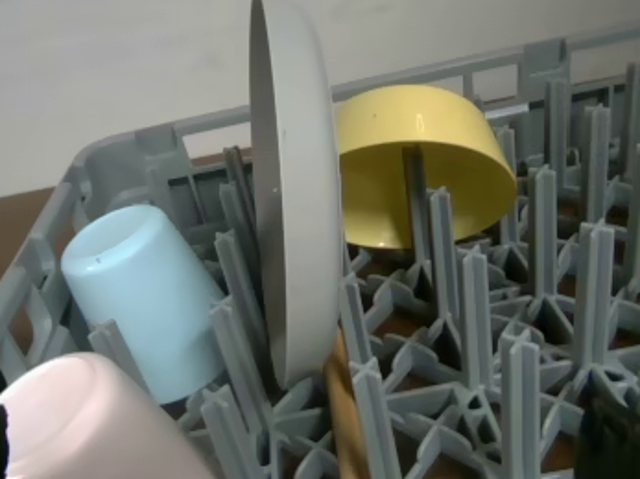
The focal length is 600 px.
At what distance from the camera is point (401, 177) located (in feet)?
1.254

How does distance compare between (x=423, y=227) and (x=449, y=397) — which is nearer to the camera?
(x=449, y=397)

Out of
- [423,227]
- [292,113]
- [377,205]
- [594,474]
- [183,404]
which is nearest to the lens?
[594,474]

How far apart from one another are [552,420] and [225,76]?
45.0 cm

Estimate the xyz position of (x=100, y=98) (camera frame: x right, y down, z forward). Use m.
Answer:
(-0.225, -0.144, 0.592)

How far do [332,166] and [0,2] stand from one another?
0.493 metres

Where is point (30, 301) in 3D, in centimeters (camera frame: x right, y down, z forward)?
(-14.6, 3.1, 29.5)

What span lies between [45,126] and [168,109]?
13.1cm

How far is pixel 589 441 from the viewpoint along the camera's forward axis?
0.096 metres

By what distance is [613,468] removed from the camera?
0.290 ft

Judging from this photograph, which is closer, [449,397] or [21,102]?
[449,397]

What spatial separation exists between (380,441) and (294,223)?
0.097 metres

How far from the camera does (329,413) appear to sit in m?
0.293

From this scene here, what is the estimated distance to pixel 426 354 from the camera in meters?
0.309

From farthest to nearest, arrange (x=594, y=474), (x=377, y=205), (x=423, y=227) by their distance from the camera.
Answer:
(x=377, y=205), (x=423, y=227), (x=594, y=474)

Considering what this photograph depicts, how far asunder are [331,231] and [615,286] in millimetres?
210

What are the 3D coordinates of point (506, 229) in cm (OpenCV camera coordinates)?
(11.6, -0.7, 38.1)

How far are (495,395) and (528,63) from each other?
0.251 metres

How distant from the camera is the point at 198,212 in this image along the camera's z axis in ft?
1.522

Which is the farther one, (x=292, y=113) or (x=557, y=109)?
(x=557, y=109)

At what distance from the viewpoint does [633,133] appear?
411 millimetres

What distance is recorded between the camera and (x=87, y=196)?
0.399 meters

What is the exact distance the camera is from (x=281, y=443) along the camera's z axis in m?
0.286
